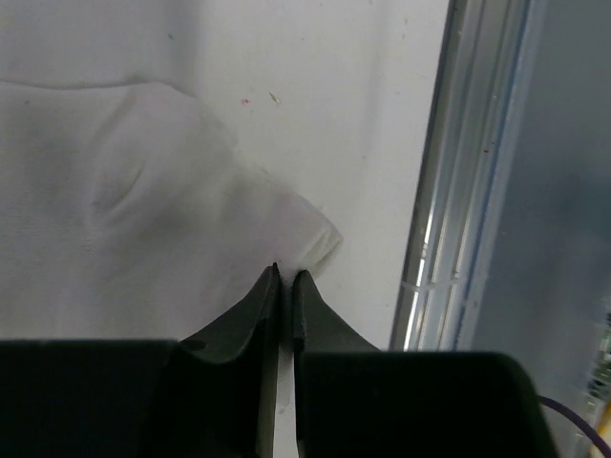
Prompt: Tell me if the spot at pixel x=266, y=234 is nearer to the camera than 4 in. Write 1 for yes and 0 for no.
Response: 0

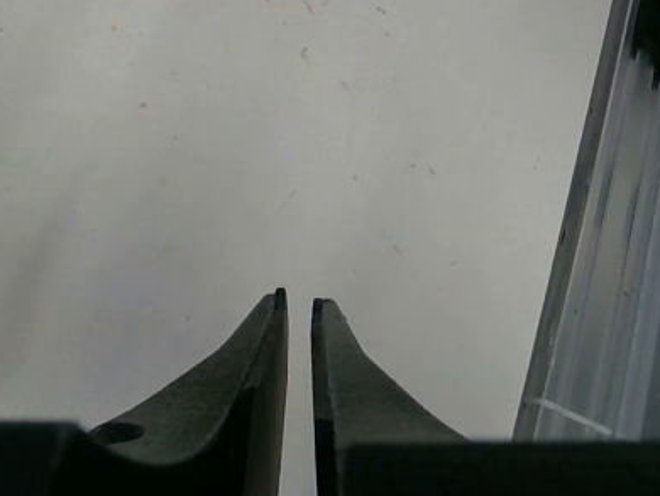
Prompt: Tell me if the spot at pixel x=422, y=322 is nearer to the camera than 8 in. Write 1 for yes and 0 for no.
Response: 0

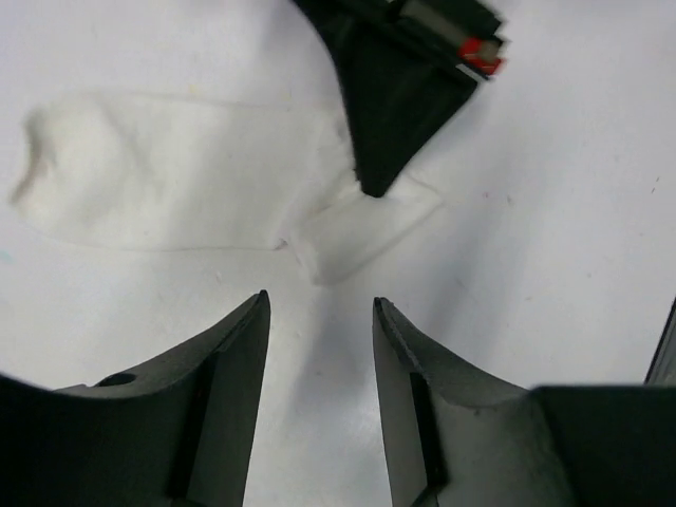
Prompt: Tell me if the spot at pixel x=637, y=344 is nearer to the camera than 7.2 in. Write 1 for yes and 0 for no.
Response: 0

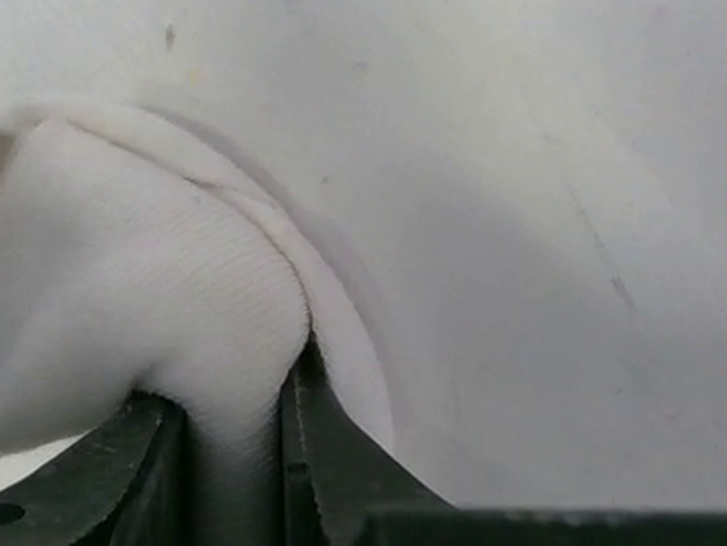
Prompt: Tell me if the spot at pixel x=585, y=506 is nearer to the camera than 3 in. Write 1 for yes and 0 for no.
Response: 0

